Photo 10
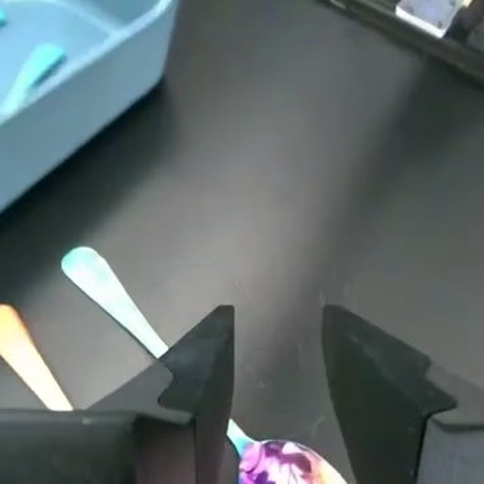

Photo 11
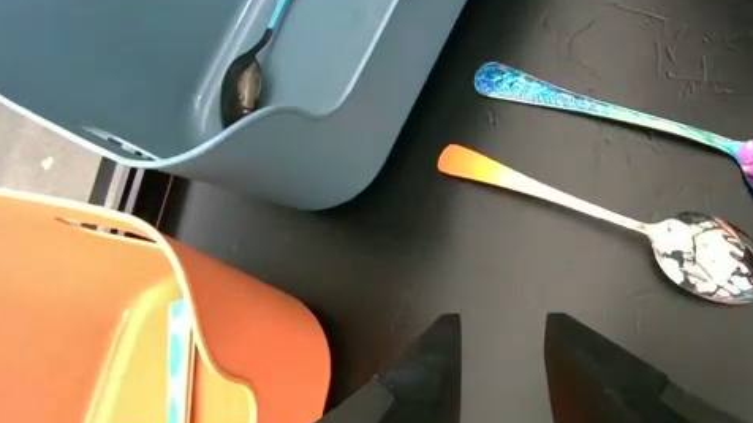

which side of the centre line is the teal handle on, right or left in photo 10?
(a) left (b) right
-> (a) left
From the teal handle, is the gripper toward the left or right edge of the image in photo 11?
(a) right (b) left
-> (b) left
